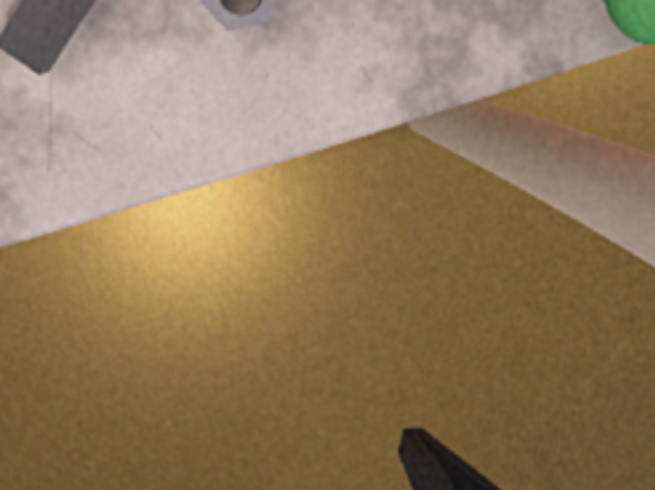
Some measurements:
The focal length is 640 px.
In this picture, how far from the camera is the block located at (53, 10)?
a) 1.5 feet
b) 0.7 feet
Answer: b)
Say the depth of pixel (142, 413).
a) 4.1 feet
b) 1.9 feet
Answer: a)
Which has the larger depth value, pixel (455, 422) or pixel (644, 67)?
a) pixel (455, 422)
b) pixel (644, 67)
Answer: a)
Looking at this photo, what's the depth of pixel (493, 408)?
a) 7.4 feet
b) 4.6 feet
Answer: b)
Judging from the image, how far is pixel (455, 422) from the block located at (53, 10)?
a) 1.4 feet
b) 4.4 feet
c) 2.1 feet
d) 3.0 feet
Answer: b)
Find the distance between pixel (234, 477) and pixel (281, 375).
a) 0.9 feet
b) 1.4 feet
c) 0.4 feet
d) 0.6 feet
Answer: a)
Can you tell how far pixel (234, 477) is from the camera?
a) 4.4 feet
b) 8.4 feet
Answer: a)
